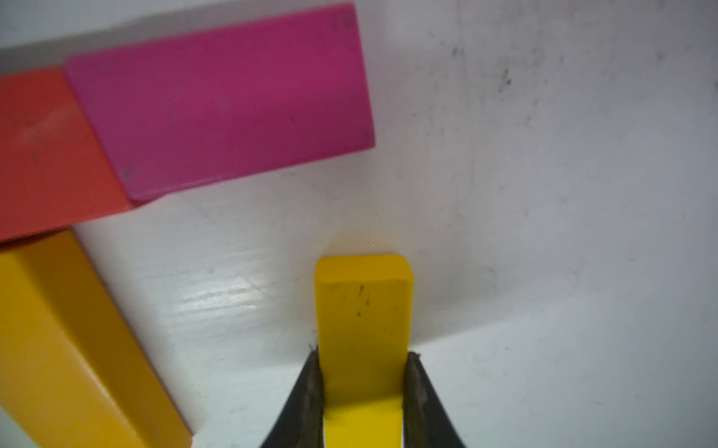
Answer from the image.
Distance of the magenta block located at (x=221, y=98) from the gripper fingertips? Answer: 9.1 centimeters.
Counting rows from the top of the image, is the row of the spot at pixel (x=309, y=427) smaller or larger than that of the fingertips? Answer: Larger.
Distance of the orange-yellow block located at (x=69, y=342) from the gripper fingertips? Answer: 8.6 centimeters.
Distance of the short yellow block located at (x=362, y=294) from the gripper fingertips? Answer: 3.6 centimeters.
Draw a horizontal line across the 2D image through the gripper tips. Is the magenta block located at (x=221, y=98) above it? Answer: Yes.
